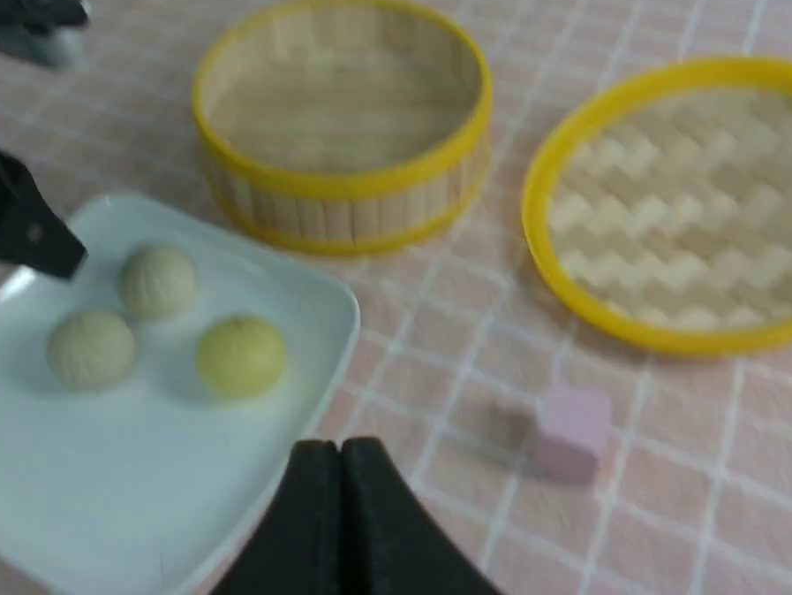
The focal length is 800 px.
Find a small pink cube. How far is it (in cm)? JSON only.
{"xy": [575, 412], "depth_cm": 43.1}
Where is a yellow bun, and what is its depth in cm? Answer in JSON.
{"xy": [241, 350], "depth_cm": 46.6}
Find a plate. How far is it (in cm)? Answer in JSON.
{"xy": [108, 485], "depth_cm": 46.4}
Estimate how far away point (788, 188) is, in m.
0.502
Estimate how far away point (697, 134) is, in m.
0.550
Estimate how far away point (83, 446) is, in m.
0.483
